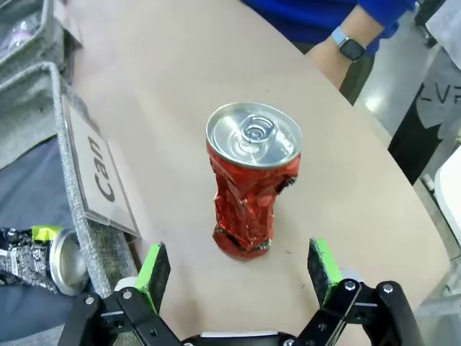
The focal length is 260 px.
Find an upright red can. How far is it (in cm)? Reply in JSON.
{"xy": [252, 180], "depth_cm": 12.4}
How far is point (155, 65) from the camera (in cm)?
31.9
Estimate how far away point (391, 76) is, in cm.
170.0
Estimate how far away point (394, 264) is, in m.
0.211
